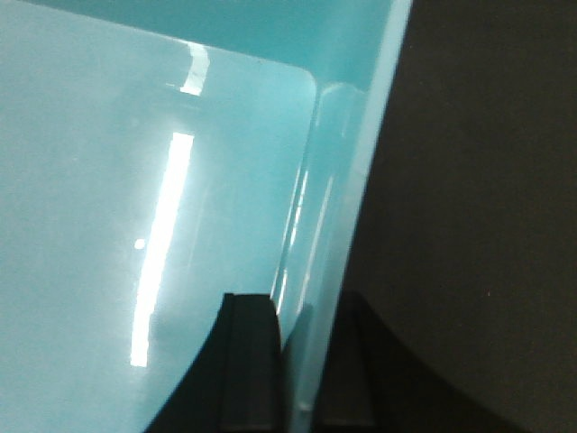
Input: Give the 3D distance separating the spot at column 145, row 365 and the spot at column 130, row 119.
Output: Best guess: 0.102 m.
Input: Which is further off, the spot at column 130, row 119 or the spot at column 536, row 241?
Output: That's the spot at column 536, row 241.
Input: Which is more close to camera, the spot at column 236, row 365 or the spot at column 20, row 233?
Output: The spot at column 236, row 365 is closest.
